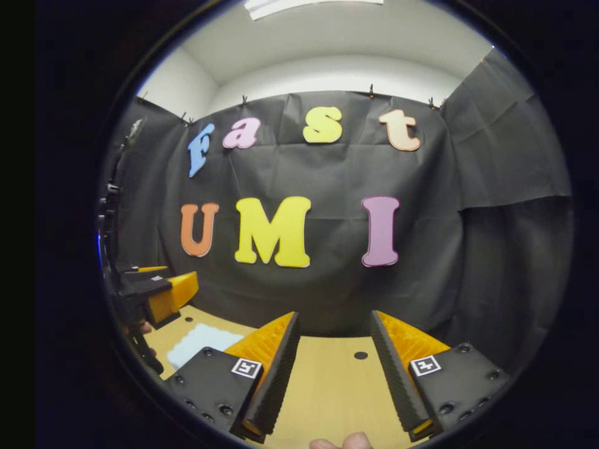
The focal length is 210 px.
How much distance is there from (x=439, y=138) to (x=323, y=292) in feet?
3.446

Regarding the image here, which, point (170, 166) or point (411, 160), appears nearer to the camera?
point (411, 160)

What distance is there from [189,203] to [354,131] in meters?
0.963

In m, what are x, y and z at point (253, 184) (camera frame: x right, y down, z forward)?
(-0.213, -0.212, 0.914)

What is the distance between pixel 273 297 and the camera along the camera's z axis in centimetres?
85.8

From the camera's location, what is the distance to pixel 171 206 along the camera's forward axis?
3.620 feet

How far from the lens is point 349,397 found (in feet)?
1.222

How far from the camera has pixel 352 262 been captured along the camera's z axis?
31.06 inches

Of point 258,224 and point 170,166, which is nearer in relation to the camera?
point 258,224

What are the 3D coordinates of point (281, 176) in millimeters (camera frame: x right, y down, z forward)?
(-82, -245, 890)

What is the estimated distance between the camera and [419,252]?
0.779 meters

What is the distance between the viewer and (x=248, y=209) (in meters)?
0.910

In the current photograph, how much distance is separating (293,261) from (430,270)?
2.042 ft

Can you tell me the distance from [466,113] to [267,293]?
57.80 inches

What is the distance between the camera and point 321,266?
2.665ft

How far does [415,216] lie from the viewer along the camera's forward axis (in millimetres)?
790

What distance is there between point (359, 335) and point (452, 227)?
0.741m

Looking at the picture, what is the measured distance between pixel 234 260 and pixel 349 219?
1.850ft

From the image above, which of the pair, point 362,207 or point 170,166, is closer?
point 362,207

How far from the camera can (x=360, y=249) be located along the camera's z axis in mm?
786

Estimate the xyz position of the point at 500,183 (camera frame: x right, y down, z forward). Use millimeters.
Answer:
(845, -240, 544)
